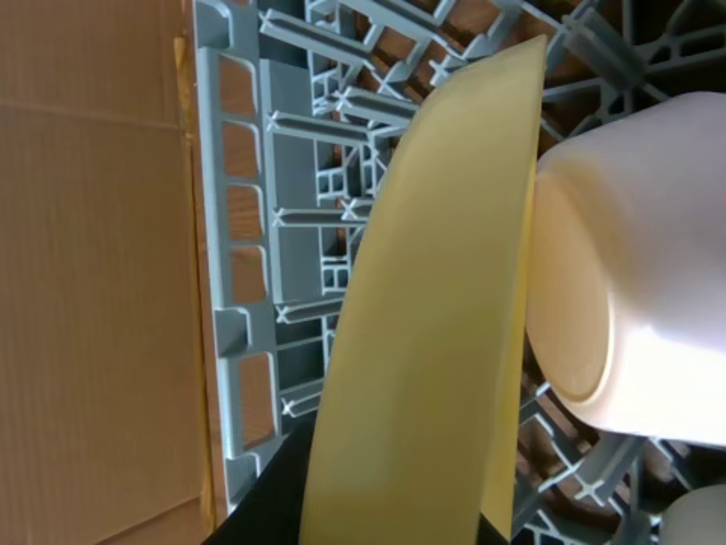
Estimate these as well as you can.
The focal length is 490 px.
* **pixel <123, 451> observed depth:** 0.448 meters.
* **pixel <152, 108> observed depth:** 0.460 meters.
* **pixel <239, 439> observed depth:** 0.311 meters.
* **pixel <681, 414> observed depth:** 0.144 meters.
